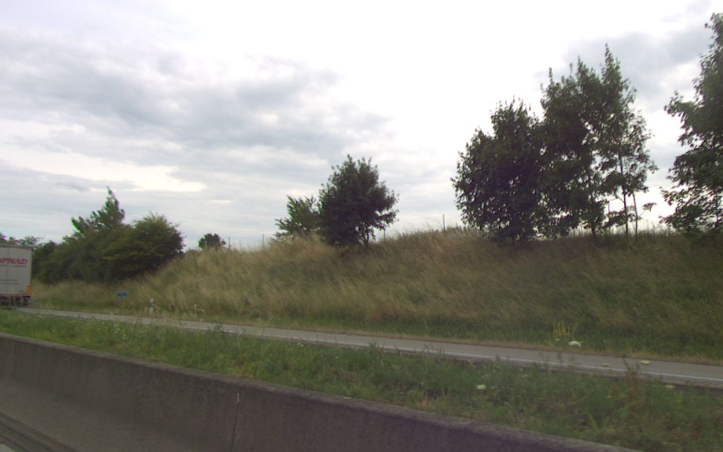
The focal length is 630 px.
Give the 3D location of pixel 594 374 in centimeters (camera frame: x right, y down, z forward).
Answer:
(443, 275, 1135)

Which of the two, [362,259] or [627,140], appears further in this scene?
[362,259]

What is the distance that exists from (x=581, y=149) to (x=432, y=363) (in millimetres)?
14687

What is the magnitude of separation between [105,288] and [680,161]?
164 ft

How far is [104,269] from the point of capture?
189 feet

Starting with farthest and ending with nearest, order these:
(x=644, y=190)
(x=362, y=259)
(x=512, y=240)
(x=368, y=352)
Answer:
(x=362, y=259)
(x=512, y=240)
(x=644, y=190)
(x=368, y=352)

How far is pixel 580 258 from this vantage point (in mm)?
24850

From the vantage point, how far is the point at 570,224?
24297mm

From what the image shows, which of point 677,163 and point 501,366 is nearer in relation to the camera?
point 501,366

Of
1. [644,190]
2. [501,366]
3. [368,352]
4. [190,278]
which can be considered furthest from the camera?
[190,278]

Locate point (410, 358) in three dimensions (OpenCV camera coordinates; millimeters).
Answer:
(1165, 3008, 14521)

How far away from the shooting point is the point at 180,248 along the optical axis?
56.3m

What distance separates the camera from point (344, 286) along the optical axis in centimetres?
3316

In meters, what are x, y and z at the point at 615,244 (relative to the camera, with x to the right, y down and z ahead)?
(10.72, 0.74, 25.33)

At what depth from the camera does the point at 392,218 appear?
1431 inches

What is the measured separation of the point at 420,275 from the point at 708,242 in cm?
1287

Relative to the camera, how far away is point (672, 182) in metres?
23.0

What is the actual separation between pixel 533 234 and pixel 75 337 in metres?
21.7

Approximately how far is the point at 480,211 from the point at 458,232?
4846 mm

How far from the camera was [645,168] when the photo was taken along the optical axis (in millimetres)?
23273

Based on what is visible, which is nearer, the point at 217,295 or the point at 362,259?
the point at 362,259

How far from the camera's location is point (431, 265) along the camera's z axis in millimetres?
30057

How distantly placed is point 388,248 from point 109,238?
3273 cm
